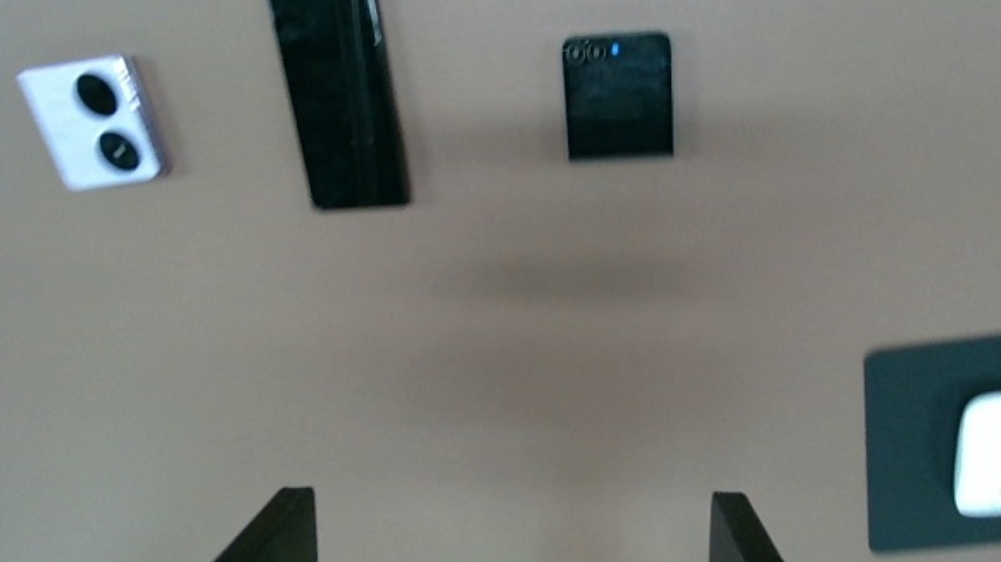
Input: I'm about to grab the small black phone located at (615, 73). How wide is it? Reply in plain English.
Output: About 70 mm across.
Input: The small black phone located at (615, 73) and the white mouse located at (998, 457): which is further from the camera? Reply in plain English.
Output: The white mouse is further.
